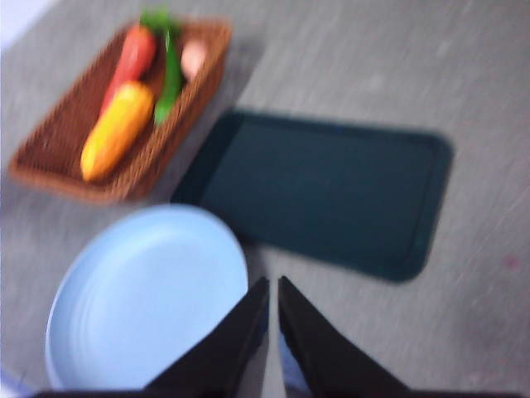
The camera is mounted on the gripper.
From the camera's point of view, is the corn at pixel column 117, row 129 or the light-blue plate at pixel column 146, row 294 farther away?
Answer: the corn
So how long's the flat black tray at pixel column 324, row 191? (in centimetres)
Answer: 27.4 cm
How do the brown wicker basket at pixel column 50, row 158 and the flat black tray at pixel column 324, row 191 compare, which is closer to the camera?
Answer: the flat black tray
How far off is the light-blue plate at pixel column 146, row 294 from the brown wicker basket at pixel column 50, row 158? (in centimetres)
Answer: 24.2 cm
